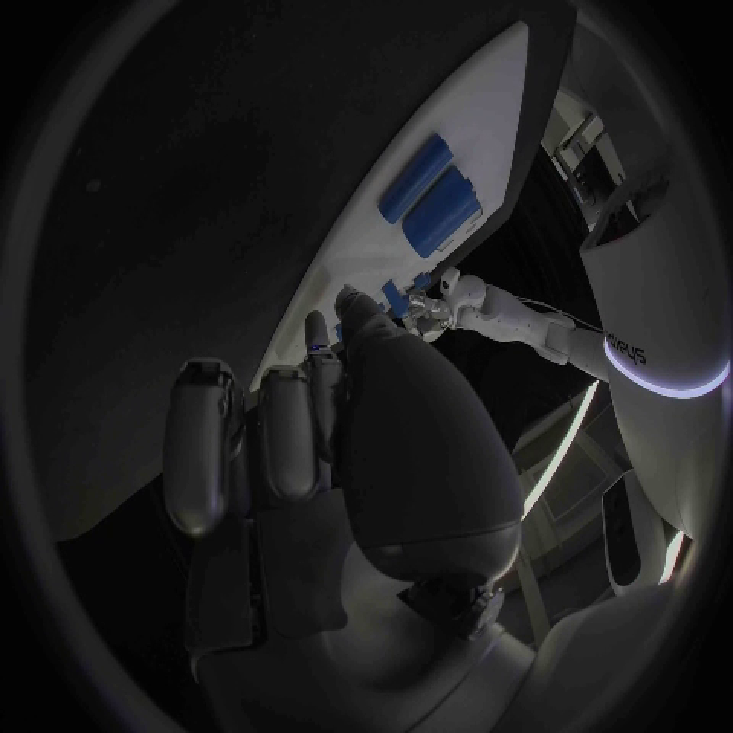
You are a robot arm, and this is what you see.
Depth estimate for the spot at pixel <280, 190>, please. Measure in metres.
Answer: 0.066m
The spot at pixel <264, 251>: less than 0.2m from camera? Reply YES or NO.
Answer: YES
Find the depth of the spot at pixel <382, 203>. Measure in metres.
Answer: 0.102m
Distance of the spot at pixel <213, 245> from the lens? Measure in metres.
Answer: 0.064m
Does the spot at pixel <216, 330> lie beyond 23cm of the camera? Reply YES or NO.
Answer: NO
